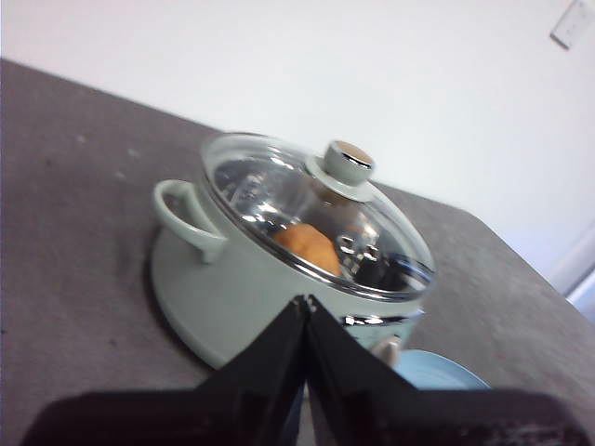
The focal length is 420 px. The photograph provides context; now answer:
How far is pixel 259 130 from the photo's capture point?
0.89 metres

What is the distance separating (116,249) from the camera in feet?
1.39

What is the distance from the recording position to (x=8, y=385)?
27.3cm

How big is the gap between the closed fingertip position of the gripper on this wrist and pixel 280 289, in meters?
0.16

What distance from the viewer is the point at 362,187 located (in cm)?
36.2

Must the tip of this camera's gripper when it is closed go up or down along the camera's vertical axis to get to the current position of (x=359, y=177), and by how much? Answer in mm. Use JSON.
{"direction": "up", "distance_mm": 65}

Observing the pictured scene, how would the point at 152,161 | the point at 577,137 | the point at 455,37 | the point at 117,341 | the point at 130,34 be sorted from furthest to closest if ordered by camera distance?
the point at 577,137 → the point at 455,37 → the point at 130,34 → the point at 152,161 → the point at 117,341

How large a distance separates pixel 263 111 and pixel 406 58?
0.32 metres

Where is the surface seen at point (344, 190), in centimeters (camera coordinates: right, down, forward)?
(3.4, -2.8, 35.5)

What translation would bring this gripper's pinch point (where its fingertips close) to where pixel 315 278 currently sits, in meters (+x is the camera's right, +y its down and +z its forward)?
(0.008, 0.011, 0.154)

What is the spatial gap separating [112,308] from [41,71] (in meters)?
0.52

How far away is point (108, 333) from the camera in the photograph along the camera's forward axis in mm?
340

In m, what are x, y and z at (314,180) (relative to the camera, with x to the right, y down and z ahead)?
(0.009, -0.037, 0.364)

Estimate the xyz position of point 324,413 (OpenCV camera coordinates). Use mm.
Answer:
(4, 41, 92)

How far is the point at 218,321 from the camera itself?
31.7 cm

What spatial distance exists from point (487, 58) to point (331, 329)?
1021 mm

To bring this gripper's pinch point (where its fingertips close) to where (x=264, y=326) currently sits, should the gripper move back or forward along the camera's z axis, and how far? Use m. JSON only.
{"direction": "forward", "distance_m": 0.172}

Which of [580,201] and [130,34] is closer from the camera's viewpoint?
[130,34]

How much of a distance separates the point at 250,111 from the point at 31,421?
693 millimetres

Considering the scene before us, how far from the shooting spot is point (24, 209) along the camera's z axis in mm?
408

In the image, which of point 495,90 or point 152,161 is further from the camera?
point 495,90

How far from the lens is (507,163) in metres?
1.16

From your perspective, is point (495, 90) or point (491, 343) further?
point (495, 90)

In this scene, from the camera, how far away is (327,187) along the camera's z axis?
1.162 ft

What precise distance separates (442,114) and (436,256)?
0.39 m

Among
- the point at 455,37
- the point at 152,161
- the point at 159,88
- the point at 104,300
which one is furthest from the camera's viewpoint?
the point at 455,37

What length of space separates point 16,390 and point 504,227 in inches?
51.96
